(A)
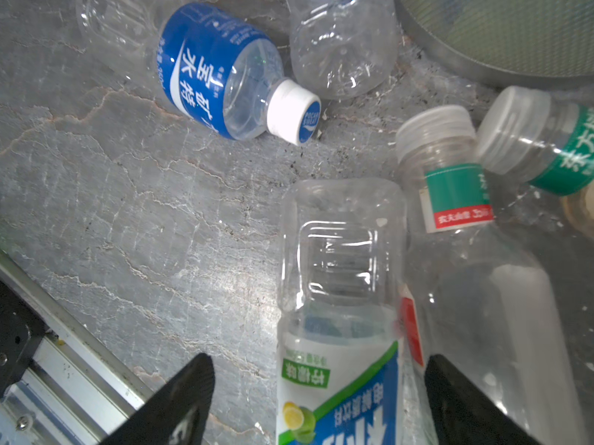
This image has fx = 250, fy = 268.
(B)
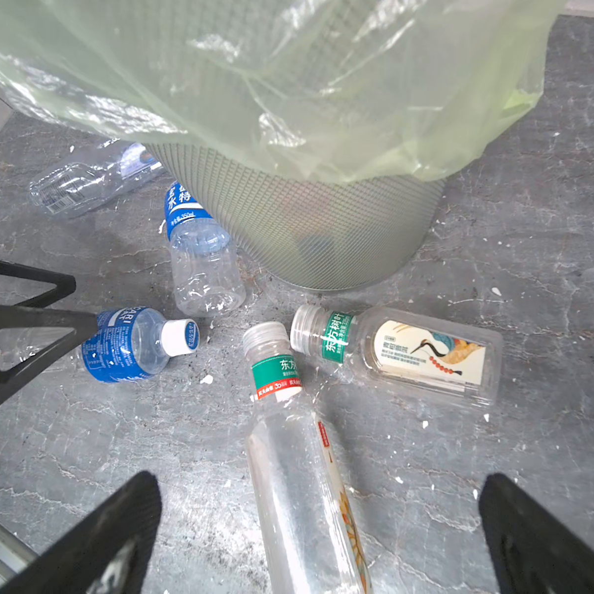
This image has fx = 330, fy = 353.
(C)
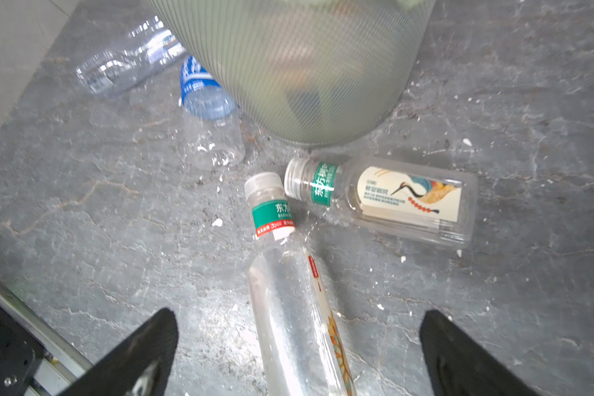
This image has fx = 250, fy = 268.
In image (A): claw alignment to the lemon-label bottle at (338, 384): right: 9 mm, then down: 22 mm
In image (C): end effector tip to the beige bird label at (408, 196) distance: 145 mm
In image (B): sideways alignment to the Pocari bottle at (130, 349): left: 162 mm
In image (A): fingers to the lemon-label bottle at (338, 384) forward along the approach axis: 7 mm
